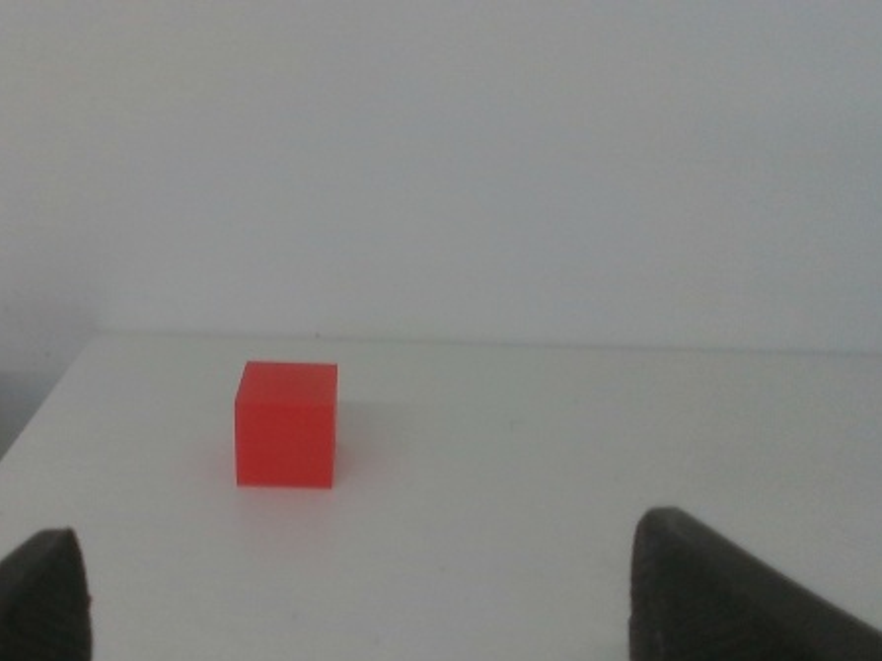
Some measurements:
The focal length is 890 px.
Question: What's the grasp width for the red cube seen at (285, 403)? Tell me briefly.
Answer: It measures about 0.050 m.

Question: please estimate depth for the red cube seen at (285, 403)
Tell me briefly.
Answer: It's 0.441 m away.

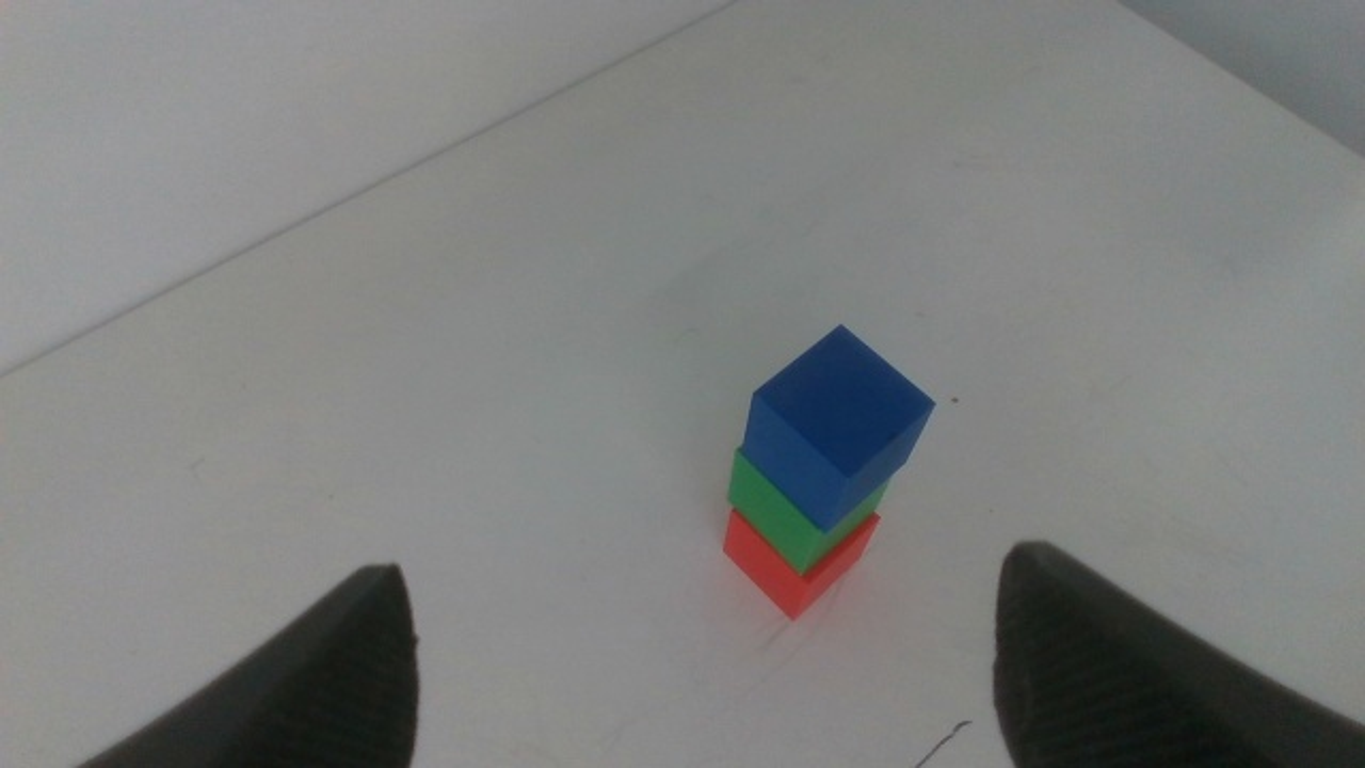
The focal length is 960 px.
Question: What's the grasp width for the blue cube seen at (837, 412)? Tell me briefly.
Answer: It measures about 0.068 m.

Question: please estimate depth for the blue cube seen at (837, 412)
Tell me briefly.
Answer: It's 0.361 m away.

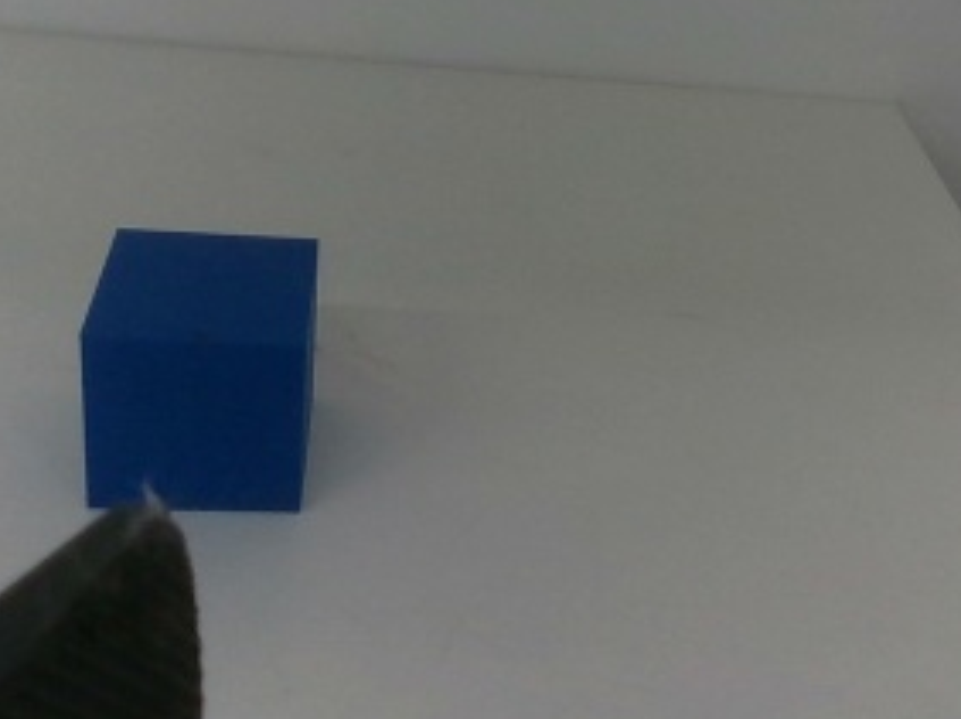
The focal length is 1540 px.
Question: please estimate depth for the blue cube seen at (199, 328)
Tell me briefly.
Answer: It's 0.363 m away.

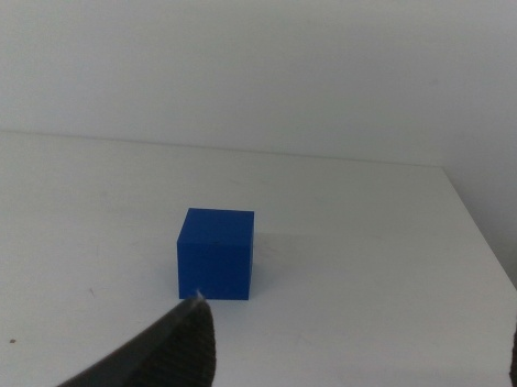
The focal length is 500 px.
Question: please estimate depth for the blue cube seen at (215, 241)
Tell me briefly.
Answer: It's 0.362 m away.

